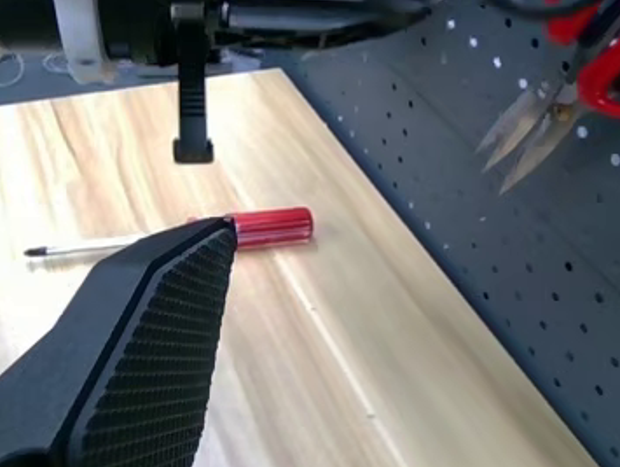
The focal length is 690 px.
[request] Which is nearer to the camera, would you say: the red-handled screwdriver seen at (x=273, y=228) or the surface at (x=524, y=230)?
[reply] The surface at (x=524, y=230)
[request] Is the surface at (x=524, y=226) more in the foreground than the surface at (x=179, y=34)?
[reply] No
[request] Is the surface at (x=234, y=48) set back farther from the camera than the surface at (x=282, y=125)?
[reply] No
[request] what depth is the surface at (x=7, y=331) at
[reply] 44.2cm
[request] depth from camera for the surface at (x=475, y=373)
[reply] 44.0cm
